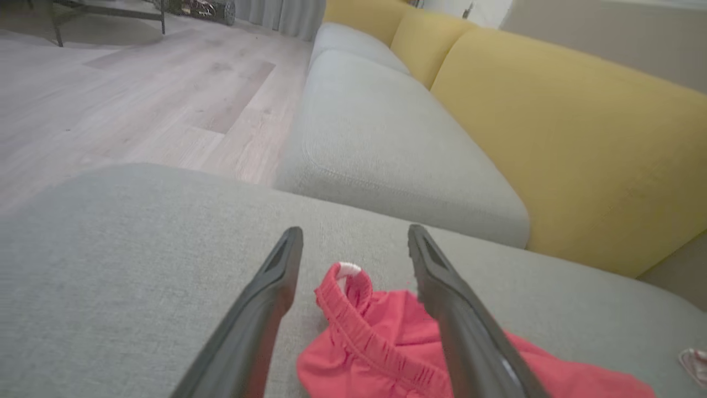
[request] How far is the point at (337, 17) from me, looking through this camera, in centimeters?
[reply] 231.0 cm from the camera.
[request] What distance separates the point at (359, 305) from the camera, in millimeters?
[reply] Somewhere near 203 mm.
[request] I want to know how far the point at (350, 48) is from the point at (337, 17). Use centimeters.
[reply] Looks like 119.1 cm.
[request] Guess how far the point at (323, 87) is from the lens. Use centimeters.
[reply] Maybe 79.4 cm.
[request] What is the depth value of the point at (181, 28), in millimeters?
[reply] It's roughly 1970 mm from the lens.
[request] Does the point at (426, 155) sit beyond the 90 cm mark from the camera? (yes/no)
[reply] No
